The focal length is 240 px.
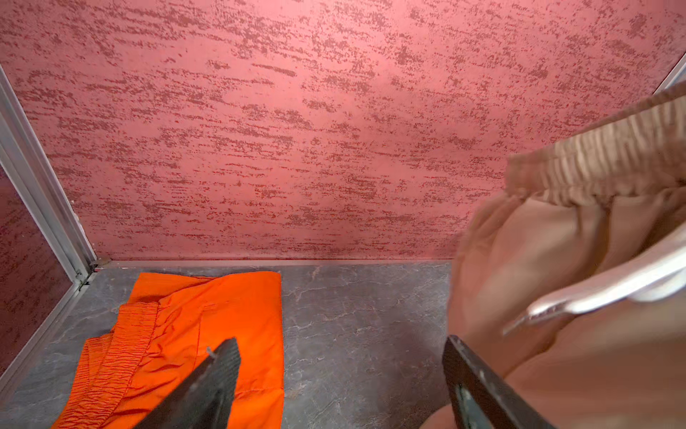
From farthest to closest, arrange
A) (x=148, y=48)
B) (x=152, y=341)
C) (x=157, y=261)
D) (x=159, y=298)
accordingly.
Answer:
1. (x=157, y=261)
2. (x=159, y=298)
3. (x=152, y=341)
4. (x=148, y=48)

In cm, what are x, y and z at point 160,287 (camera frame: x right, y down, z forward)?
(-33.2, 12.9, 44.3)

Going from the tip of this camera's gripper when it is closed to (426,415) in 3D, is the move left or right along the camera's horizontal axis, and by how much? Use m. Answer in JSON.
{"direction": "right", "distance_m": 0.141}

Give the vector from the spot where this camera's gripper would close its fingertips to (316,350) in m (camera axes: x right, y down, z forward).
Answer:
(-0.042, 0.182, 0.342)

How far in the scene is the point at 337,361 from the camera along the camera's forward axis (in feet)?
1.41

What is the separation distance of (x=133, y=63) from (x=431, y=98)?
470mm

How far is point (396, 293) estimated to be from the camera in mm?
573

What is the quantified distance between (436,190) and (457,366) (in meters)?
0.53

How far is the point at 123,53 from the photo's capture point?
330 mm

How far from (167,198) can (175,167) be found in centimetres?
7.0

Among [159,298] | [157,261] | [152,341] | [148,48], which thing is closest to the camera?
[148,48]

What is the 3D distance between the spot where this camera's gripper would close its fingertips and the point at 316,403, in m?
0.36

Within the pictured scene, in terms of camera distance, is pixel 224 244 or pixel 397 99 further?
pixel 224 244

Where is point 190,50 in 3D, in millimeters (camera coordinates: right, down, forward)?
(-213, -215, 340)

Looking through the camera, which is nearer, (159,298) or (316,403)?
(316,403)

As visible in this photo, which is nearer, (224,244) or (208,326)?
(208,326)

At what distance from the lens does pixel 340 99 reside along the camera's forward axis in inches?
16.23

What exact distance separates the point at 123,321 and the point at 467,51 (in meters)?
0.68

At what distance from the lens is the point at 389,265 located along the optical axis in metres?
0.64

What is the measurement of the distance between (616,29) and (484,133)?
10.30 inches

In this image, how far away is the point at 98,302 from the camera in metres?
0.42

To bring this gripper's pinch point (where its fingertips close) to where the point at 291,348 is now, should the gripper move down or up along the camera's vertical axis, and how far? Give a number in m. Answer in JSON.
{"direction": "down", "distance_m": 0.175}

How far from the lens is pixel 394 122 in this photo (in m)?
0.45

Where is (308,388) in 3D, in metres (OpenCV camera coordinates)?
(-0.051, 0.265, 0.389)

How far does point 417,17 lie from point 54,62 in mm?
511

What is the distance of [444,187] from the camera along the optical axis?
1.866 ft

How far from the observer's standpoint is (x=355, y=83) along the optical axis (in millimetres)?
402
